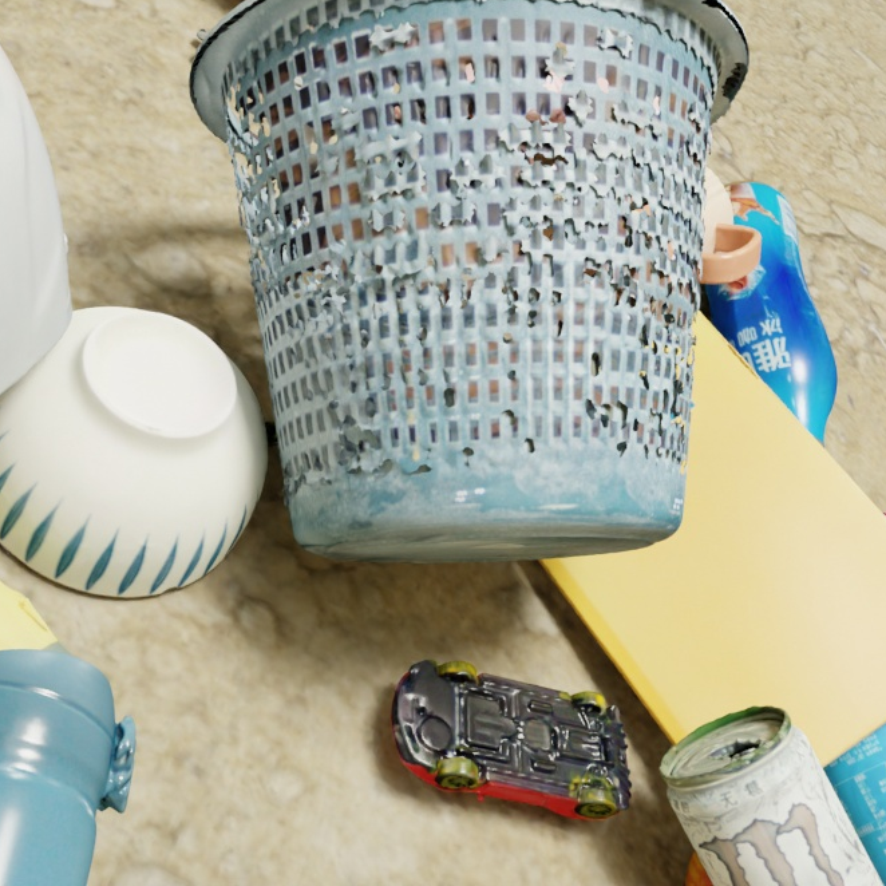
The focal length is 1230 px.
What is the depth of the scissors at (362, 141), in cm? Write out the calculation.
Edge pixels: (199, 107), (568, 52)
Real span across the line of sight: about 21.1 cm
Span in the image = sqrt((568 - 199)^2 + (107 - 52)^2) = 373 px
Depth = focal length * real span / span in the image = 1230 * 21.1 / 373 = 69.6 cm
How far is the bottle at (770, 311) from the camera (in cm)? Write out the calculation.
Edge pixels: (746, 182), (819, 441)
Real span across the line of sight: about 15.7 cm
Span in the image = sqrt((819 - 746)^2 + (441 - 182)^2) = 269 px
Depth = focal length * real span / span in the image = 1230 * 15.7 / 269 = 71.8 cm
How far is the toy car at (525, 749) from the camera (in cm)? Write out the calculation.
Edge pixels: (390, 714), (628, 767)
Real span across the line of sight: about 9.7 cm
Span in the image = sqrt((628 - 390)^2 + (767 - 714)^2) = 244 px
Depth = focal length * real span / span in the image = 1230 * 9.7 / 244 = 48.9 cm
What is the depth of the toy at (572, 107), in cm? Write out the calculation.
Edge pixels: (461, 98), (710, 101)
Real span across the line of sight: about 15.4 cm
Span in the image = sqrt((710 - 461)^2 + (101 - 98)^2) = 249 px
Depth = focal length * real span / span in the image = 1230 * 15.4 / 249 = 76.1 cm
